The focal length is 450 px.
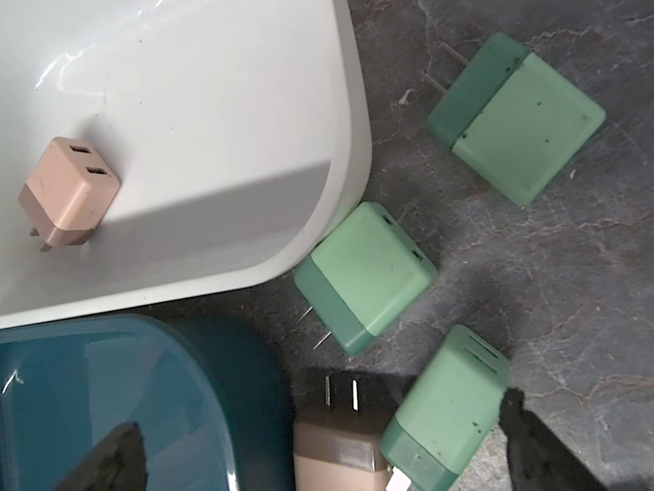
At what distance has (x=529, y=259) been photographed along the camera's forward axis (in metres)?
0.180

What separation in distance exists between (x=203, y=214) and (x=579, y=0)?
195 mm

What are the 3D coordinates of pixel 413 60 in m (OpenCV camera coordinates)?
(0.038, -0.077, 0.192)

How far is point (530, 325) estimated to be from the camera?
182 millimetres

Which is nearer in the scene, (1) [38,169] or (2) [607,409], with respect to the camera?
(2) [607,409]

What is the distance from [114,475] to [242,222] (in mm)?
158

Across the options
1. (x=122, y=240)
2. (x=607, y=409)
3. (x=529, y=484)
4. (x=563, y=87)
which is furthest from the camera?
(x=122, y=240)

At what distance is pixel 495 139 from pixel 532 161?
0.57 inches

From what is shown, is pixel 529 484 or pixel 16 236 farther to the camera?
pixel 16 236

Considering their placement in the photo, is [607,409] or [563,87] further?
[607,409]

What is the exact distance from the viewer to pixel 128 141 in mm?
259

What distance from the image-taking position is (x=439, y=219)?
0.633ft

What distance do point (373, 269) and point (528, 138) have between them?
7.2 cm

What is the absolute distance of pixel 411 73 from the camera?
19.3 centimetres

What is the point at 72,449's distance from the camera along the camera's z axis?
0.956 feet

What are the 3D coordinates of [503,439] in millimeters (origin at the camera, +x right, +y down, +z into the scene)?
(72, 72, 189)

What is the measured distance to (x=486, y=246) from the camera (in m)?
0.186

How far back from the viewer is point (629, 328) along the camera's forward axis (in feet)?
0.555

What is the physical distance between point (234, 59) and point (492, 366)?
0.595 feet

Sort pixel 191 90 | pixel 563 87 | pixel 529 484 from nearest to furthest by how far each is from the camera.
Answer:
pixel 529 484 < pixel 563 87 < pixel 191 90

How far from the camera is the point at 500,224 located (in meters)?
0.184

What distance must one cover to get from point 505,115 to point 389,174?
2.29 inches

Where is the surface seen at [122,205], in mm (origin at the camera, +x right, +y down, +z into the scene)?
(-122, -23, 264)
